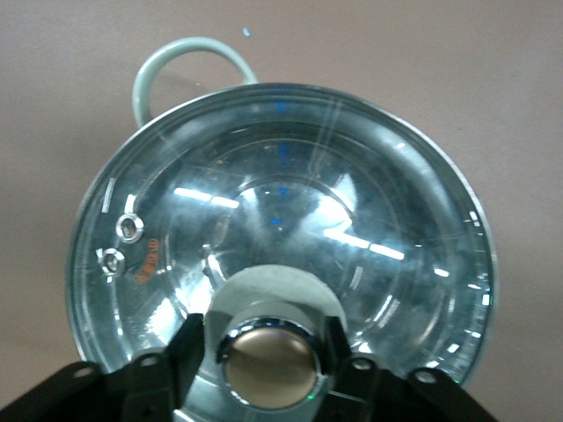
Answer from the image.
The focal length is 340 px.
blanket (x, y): not visible
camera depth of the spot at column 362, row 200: 0.213m
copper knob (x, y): column 269, row 366
